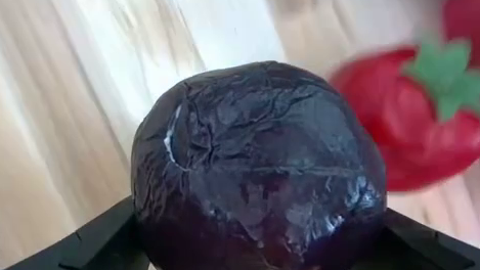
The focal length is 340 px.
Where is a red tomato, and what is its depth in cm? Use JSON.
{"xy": [430, 135], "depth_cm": 12.0}
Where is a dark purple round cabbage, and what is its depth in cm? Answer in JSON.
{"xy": [260, 183], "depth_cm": 6.4}
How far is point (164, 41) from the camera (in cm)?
16.1
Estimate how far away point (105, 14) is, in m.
0.155
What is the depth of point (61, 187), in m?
0.151
